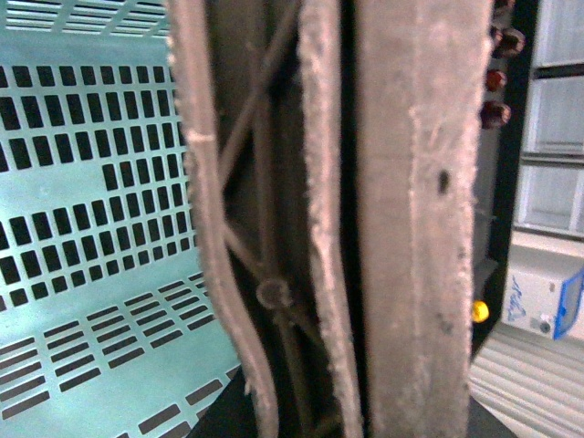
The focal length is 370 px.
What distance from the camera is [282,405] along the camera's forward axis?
6.2cm

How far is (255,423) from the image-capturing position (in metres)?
0.057

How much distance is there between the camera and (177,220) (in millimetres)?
167

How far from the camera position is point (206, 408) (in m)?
0.104

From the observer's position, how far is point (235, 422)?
0.057 metres

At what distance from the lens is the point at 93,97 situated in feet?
0.445

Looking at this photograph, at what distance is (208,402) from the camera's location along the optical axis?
106 millimetres

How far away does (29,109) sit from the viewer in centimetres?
12.4

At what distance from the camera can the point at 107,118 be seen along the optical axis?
0.140m
